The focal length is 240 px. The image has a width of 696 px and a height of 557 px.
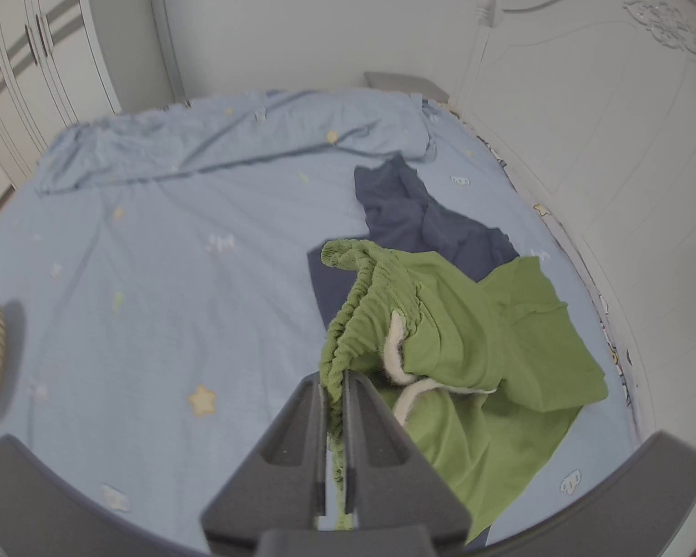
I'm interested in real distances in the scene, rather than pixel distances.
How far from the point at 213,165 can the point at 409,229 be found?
0.45 m

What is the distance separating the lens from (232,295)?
0.31 meters

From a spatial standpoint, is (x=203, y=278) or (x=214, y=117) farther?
(x=214, y=117)

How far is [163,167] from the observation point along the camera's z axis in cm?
42.3

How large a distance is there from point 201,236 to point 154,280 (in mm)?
108

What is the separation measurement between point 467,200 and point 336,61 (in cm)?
122.0

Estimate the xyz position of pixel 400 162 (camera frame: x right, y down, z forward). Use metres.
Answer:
(0.122, -0.258, 0.489)

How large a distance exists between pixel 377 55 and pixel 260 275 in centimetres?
145.7

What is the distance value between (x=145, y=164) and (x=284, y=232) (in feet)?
1.48

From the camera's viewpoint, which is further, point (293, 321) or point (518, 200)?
point (518, 200)

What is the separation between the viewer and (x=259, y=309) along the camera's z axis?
0.31m

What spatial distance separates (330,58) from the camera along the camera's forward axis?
3.239ft

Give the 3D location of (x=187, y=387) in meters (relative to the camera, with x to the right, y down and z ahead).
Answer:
(-0.195, 0.141, 0.242)

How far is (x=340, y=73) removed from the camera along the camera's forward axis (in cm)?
107.1

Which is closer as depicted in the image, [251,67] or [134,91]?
[134,91]

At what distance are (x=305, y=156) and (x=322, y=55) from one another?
1.06 meters

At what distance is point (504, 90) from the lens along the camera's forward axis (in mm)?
531

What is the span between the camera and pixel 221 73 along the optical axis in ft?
3.13

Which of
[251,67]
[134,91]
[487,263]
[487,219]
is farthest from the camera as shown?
[251,67]

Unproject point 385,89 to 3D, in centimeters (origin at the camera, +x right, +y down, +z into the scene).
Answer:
(18.4, -83.8, 85.9)

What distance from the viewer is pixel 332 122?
501 millimetres

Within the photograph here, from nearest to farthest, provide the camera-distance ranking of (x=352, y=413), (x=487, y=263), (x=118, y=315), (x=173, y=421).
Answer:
(x=352, y=413) < (x=173, y=421) < (x=118, y=315) < (x=487, y=263)

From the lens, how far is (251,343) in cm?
28.4
